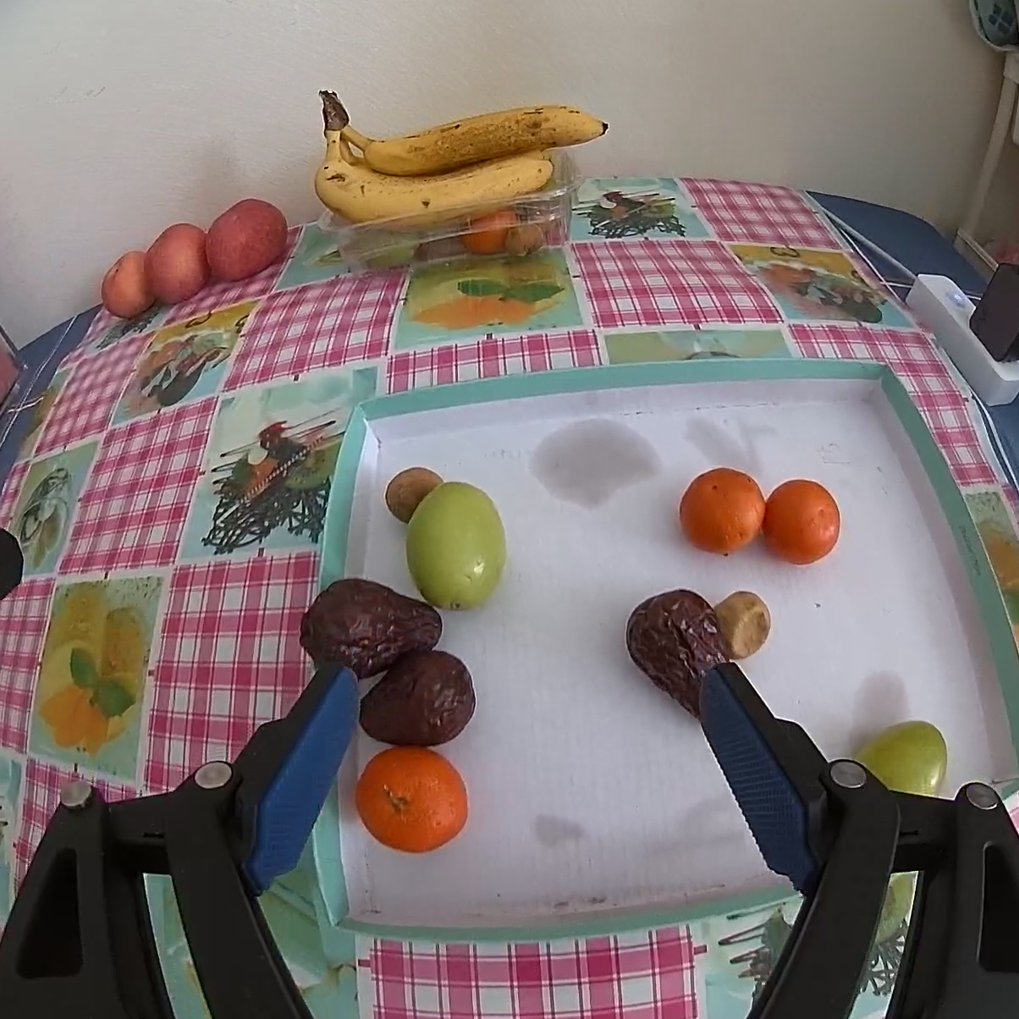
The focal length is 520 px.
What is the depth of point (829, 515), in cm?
18.5
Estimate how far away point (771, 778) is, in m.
0.07
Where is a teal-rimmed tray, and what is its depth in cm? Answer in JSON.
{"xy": [943, 476], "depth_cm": 19.4}
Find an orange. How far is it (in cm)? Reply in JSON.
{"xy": [410, 799], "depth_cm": 14.7}
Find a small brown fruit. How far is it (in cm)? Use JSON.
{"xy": [410, 492], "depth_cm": 21.5}
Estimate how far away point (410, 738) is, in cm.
16.8
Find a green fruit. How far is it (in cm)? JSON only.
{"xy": [454, 544], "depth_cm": 18.7}
